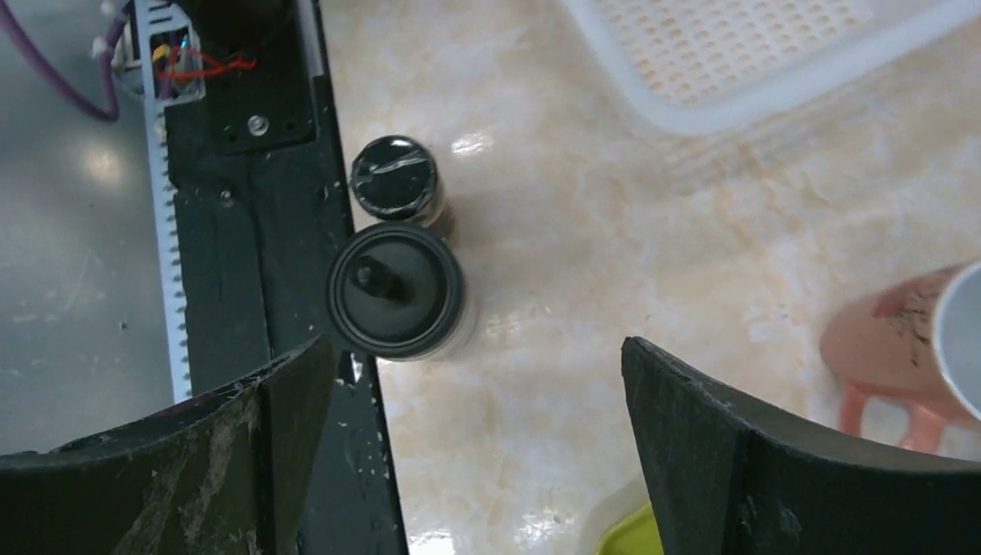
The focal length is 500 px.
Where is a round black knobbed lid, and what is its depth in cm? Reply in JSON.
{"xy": [417, 323], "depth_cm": 21.7}
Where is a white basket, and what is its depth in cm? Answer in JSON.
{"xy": [713, 63], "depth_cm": 34.2}
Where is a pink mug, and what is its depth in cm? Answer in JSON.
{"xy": [900, 341], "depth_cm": 23.4}
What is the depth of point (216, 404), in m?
0.093
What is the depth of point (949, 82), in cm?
34.0
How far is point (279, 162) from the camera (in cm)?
34.2
